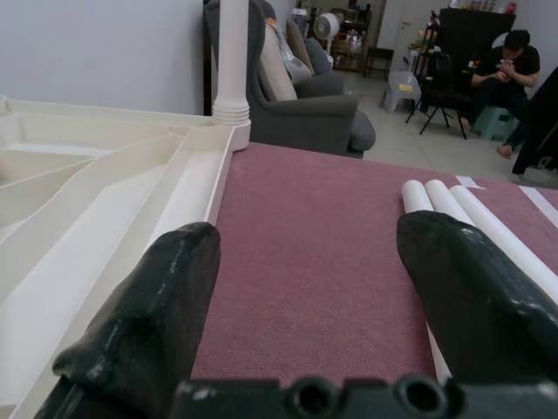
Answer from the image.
the spot at pixel (375,312) distance from viewpoint - 10.4 inches
the spot at pixel (464,257) distance from viewpoint - 2.9 inches
the spot at pixel (37,152) distance from viewpoint - 14.1 inches
the spot at pixel (106,161) distance from viewpoint - 14.6 inches
the spot at pixel (530,205) distance from viewpoint - 18.8 inches
